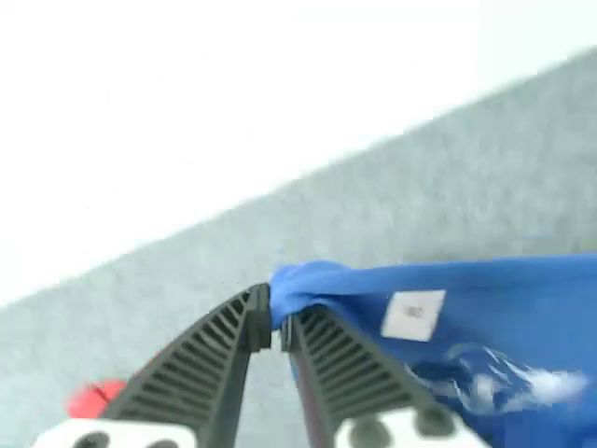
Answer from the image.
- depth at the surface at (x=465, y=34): 477 millimetres.
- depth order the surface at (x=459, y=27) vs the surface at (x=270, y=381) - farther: The surface at (x=459, y=27).
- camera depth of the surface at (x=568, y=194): 410 millimetres.
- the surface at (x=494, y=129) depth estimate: 456 millimetres.
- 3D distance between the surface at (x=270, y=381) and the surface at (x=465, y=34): 420 millimetres.
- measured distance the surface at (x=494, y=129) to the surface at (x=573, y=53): 164 millimetres.
